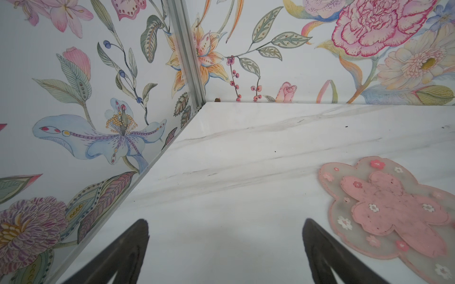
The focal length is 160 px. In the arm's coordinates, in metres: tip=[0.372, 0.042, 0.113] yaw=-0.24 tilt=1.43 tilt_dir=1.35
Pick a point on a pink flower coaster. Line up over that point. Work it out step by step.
Pink flower coaster: at (391, 215)
Where the gripper would land: below the image
Offset right in the image ≈ 0.182 m
Offset up in the image ≈ 0.053 m
Image right, in the arm's axes = (cos(yaw), sin(yaw)) = (cos(-0.24), sin(-0.24)) = (0.971, -0.238)
Image up, in the arm's axes = (-sin(yaw), cos(yaw)) = (0.238, 0.971)
Move = offset right × image right + offset up × image up = 0.182 × (0.971, -0.238) + 0.053 × (0.238, 0.971) = (0.189, 0.008) m
Goal = tip + move = (0.372, 0.042) + (0.189, 0.008) = (0.561, 0.050) m
Length of the move = √(0.189² + 0.008²) = 0.189 m
Lined up before moving (within 0.02 m)? 0.189 ≥ 0.02, so no
